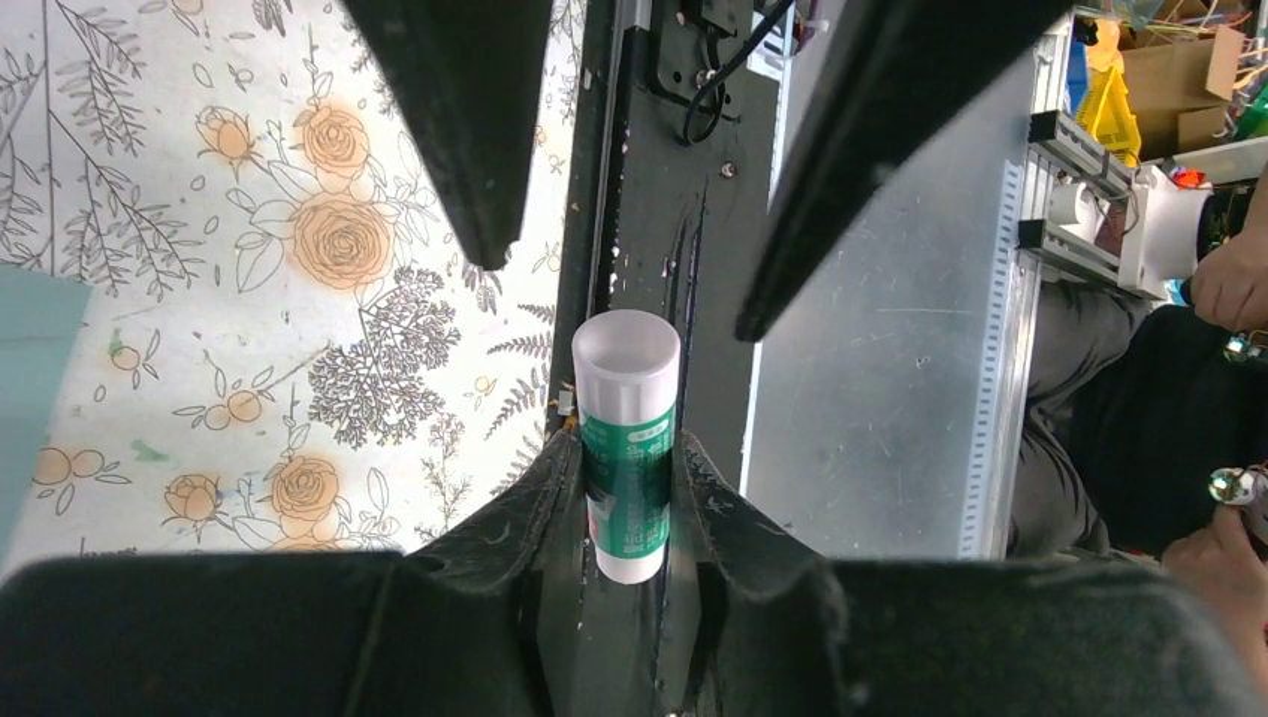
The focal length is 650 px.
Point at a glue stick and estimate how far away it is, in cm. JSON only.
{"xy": [627, 342], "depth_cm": 11.9}
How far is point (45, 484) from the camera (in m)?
0.221
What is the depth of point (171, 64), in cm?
23.1
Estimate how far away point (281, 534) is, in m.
0.268
